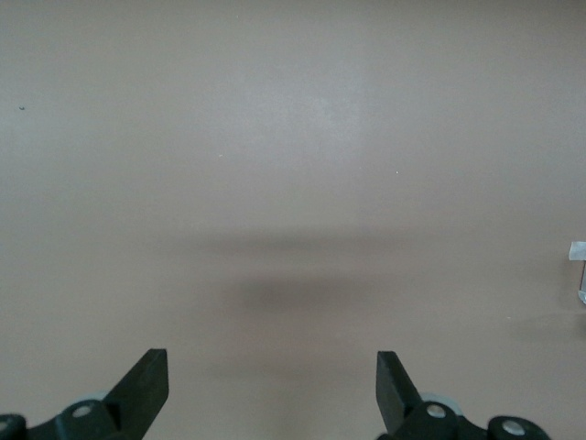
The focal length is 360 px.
### Tell me how far into the scene the point at (176, 382) sits, measured from the camera. Report lengths in millimeters. Digits only.
615

### What's the depth of the point at (143, 199) in this frame, in millimeters? Digits only.
567

### The point at (464, 307) is how far from the camera, in millimeters? Digits only.
587

### Where along the depth axis is the point at (437, 269), counting from the camera, in millimeters? Digits only.
577

